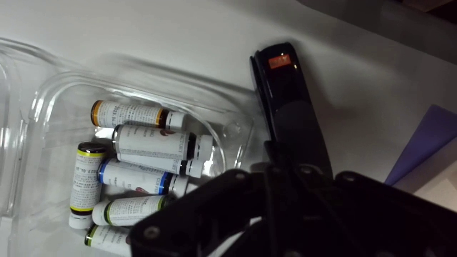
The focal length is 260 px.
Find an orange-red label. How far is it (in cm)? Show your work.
Location: (280, 61)
Endpoints: (269, 64), (289, 58)
Size in pixels = sqrt((289 - 269)^2 + (64 - 58)^2) = 21 px
Actual size: about 1.5 cm
Distance = focal length * actual size / size in pixels = 260 * 1.5 / 21 = 18.6 cm
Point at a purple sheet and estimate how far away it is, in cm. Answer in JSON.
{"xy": [426, 142], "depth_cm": 24.0}
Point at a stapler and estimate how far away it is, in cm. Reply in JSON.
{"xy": [282, 89], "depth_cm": 18.6}
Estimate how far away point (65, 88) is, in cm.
24.4
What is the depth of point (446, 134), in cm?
23.8
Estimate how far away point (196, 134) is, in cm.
23.6
